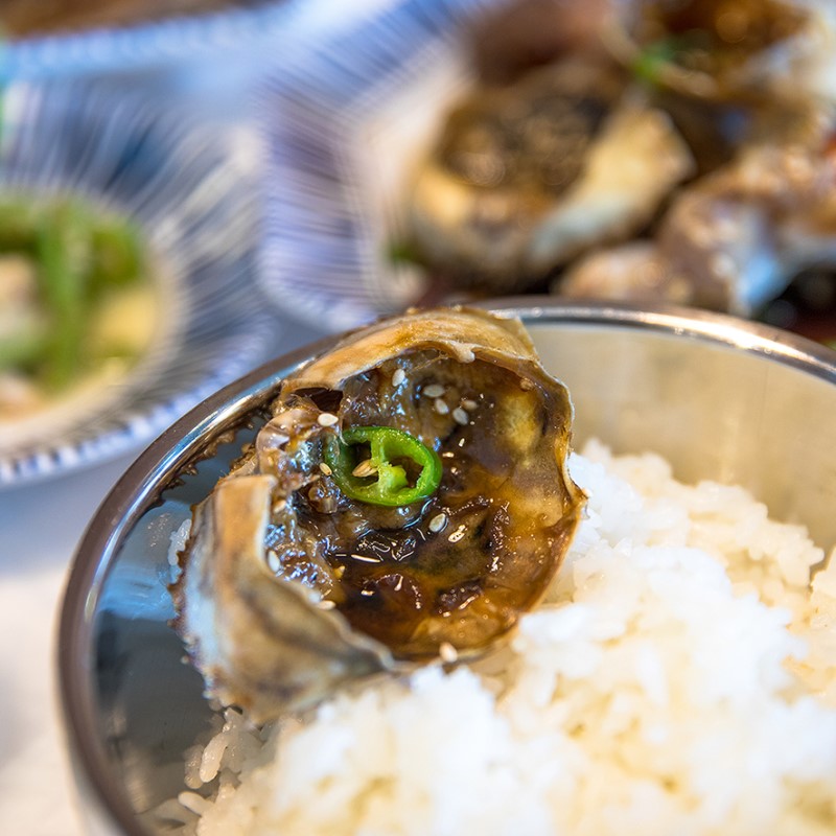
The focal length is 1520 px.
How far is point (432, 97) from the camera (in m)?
0.535
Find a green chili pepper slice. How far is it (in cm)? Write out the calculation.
Position in the image: (382, 465)
Edge pixels: (324, 451), (440, 479)
Span in pixels = sqrt((440 - 324)**2 + (479 - 451)**2) = 119 px
Real span ~ 1.7 cm
Distance from the camera = focal length * real span / span in pixels = 1520 * 1.7 / 119 = 21.7 cm
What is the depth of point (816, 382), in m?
0.237
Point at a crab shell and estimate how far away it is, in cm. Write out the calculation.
Position in the image: (533, 200)
Edge pixels: (414, 241), (665, 114)
Span in pixels = sqrt((665 - 414)**2 + (241 - 114)**2) = 281 px
Real span ~ 7.8 cm
Distance from the camera = focal length * real span / span in pixels = 1520 * 7.8 / 281 = 42.2 cm
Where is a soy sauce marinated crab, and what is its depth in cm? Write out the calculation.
Position in the image: (382, 512)
Edge pixels: (207, 678), (539, 365)
Span in pixels = sqrt((539 - 207)**2 + (678 - 365)**2) = 456 px
Real span ~ 6.6 cm
Distance from the camera = focal length * real span / span in pixels = 1520 * 6.6 / 456 = 22.0 cm
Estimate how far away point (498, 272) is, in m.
0.420
